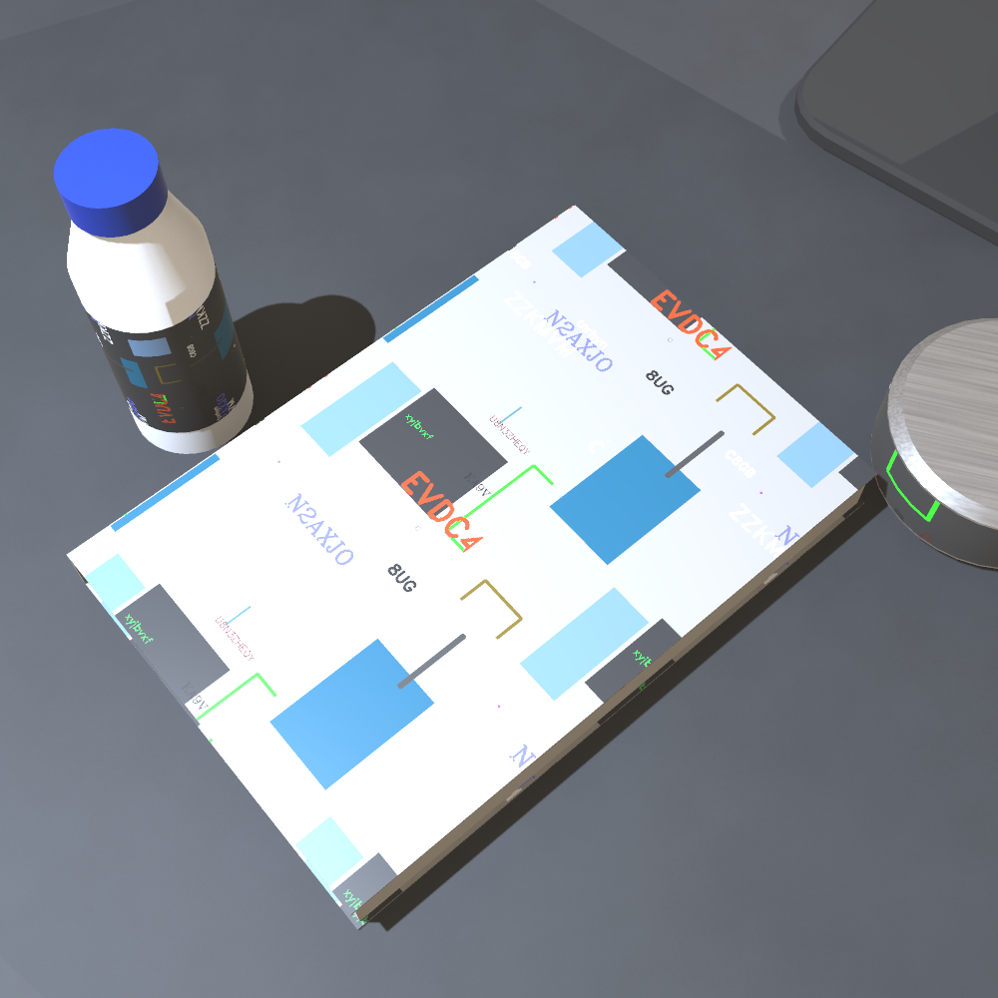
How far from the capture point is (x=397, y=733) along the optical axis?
43.8 cm

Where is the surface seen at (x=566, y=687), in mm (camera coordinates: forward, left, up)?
(445, -21, -59)

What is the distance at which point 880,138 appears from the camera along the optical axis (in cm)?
56.6

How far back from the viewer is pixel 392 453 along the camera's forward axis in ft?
1.593

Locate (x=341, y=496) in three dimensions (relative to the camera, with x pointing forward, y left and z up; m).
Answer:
(0.478, 0.053, 0.001)

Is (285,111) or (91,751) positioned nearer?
(91,751)

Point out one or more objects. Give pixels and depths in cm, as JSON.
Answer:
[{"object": "bottle", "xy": [152, 293], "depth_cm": 43.2}]

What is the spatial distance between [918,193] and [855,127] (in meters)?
0.038

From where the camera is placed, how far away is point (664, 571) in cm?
46.4

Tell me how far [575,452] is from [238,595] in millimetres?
123

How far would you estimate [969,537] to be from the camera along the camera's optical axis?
47.0 cm

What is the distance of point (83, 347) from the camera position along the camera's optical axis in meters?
0.534

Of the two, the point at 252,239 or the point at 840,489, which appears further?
the point at 252,239

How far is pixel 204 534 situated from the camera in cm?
47.1

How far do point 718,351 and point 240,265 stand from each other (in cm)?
18.8

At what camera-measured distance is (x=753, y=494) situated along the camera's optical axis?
0.477m

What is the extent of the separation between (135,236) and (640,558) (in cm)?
18.8

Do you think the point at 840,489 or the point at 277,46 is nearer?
the point at 840,489
